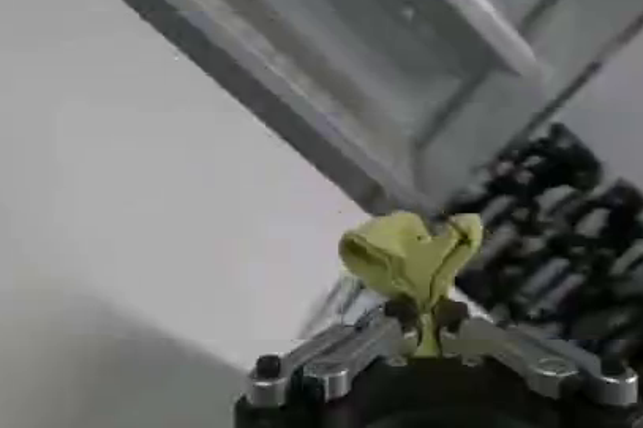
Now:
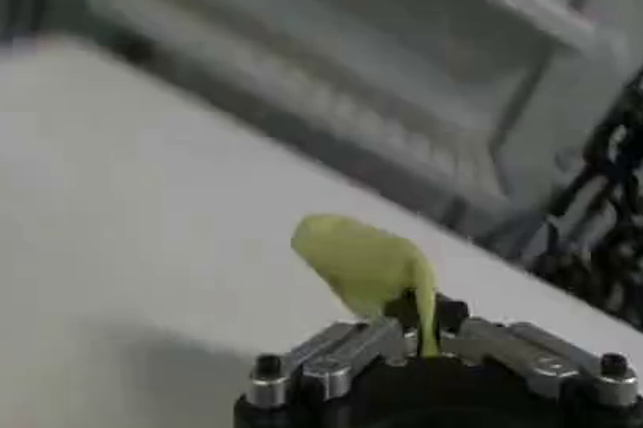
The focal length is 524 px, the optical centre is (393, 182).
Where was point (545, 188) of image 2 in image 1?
[454, 193]
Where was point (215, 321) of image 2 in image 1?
[82, 190]
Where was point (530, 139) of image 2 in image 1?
[451, 144]
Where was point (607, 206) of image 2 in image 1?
[506, 223]
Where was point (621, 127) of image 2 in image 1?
[537, 154]
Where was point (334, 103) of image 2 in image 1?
[271, 60]
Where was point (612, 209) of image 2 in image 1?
[511, 227]
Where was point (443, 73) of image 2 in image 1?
[386, 64]
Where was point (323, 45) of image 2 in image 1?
[275, 5]
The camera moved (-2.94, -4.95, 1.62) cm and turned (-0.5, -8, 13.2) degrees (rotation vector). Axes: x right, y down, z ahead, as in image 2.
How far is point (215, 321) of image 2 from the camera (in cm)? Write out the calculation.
Same point in image 1: (82, 190)
Lens distortion: small
With the camera's turn undone = (82, 190) rotated by (0.5, 8, -13.2) degrees = (182, 243)
Shift in y = 243 - 321 = -78 px
Pixels from centre = 243 - 182 = 61 px
Depth = (focal length * move down - pixels from centre * move ahead) / shift = (524 * (-4.95) - 61 * 1.62) / (-78) = (-2593.8 - 98.82) / (-78) = -2692.62 / (-78) = 34.5 cm
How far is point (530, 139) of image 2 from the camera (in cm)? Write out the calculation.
Same point in image 1: (451, 144)
Lens distortion: small
With the camera's turn undone = (451, 144) rotated by (0.5, 8, -13.2) degrees = (515, 117)
Shift in y = 117 - 139 = -22 px
Pixels from centre = 117 - 182 = -65 px
Depth = (focal length * move down - pixels from centre * move ahead) / shift = (524 * (-4.95) - (-65) * 1.62) / (-22) = (-2593.8 - (-105.3)) / (-22) = -2488.5 / (-22) = 113.1 cm
